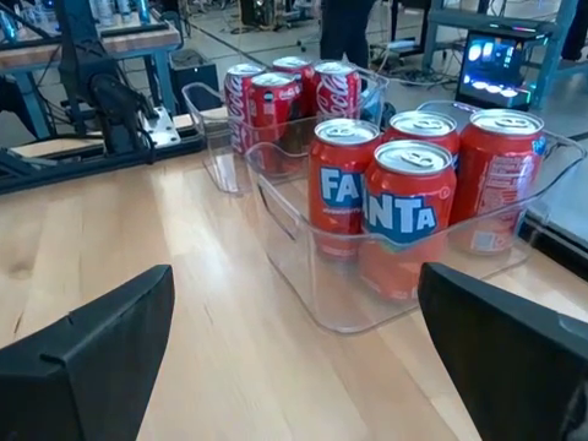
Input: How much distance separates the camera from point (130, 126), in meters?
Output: Looks like 0.581 meters.
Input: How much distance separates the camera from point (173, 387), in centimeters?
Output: Roughly 28.4 centimeters.
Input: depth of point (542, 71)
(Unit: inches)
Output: Maybe 114.7 inches.
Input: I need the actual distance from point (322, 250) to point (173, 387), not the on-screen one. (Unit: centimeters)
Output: Roughly 14.8 centimeters.
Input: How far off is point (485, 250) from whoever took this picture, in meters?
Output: 0.372 meters or so.
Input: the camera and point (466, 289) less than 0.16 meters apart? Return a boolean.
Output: True
